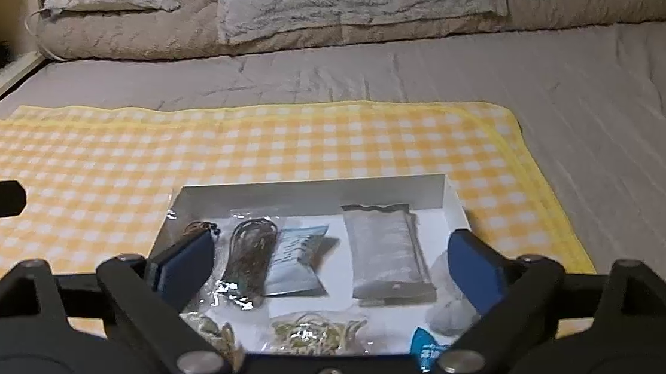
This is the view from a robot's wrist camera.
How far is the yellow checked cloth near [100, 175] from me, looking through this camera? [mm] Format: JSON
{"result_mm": 615}
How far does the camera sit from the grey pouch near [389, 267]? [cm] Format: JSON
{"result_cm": 41.1}
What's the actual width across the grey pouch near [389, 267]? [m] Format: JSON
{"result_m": 0.069}
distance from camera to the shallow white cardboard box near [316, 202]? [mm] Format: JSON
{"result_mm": 513}
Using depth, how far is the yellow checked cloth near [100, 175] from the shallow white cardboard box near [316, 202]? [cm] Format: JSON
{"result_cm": 35.4}
